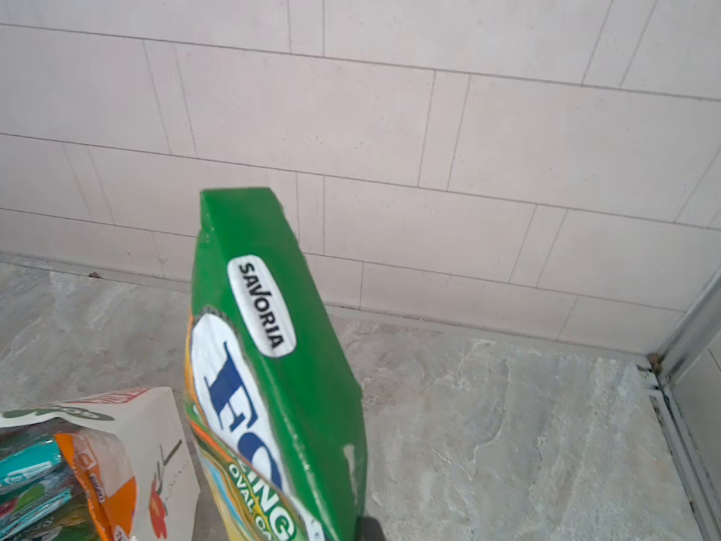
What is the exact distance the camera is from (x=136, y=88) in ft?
1.76

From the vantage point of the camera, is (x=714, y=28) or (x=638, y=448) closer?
(x=714, y=28)

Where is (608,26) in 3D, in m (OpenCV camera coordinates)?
(0.235, -0.215, 0.430)

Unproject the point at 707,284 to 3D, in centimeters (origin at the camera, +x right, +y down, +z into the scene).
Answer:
(45.3, 2.0, 57.0)

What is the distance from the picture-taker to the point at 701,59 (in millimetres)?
433

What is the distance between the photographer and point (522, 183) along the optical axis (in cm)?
53.4

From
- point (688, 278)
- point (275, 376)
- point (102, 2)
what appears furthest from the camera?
point (688, 278)

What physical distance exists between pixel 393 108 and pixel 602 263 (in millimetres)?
336

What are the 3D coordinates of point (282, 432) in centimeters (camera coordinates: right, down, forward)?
(-1.6, 3.1, 8.4)

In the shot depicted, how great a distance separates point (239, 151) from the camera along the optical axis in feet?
1.86

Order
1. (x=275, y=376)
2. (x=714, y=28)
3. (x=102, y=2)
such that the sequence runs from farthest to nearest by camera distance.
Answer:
(x=102, y=2) > (x=714, y=28) > (x=275, y=376)

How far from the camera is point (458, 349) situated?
0.61 m

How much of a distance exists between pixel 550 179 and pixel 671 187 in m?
0.13

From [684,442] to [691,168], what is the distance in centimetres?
32.7

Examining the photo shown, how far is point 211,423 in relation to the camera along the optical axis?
0.369 ft

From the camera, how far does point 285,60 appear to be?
1.618 ft

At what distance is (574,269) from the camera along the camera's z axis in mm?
593

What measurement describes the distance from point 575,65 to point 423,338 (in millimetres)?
359

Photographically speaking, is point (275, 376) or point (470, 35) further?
point (470, 35)

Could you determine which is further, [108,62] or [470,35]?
[108,62]

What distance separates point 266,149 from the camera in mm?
559

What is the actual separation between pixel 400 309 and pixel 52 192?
0.56 m
